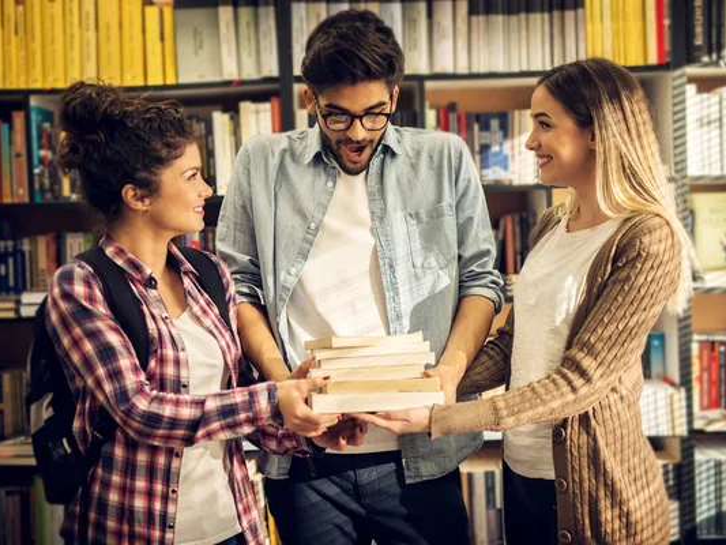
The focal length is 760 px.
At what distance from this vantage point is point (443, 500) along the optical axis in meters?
1.43

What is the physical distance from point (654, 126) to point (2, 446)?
2351 millimetres

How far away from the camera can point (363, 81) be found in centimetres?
138

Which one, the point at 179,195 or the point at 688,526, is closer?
the point at 179,195

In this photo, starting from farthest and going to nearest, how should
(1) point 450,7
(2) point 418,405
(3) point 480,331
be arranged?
(1) point 450,7
(3) point 480,331
(2) point 418,405

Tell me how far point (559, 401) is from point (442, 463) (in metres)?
0.29

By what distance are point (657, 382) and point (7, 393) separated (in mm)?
2336

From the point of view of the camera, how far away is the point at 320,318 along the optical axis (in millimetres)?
1442

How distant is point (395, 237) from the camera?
1465 mm

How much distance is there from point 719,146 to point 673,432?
99 cm

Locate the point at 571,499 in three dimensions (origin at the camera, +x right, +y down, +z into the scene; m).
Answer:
(0.35, 0.39, 1.28)

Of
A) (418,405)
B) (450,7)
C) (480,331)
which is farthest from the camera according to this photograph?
(450,7)

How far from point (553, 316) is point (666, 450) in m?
1.69

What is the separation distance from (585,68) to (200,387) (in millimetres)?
885

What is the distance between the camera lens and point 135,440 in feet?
4.05

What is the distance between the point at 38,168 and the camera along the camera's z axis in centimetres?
265

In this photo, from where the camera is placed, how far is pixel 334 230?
148 centimetres

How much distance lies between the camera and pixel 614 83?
4.39ft

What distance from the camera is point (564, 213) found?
1539 mm

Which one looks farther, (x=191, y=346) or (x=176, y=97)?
(x=176, y=97)

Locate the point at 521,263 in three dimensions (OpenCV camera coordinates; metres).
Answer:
(0.56, -0.03, 2.68)

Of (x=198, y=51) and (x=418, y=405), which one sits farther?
(x=198, y=51)

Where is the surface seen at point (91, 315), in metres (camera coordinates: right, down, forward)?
(-0.42, 0.07, 1.17)
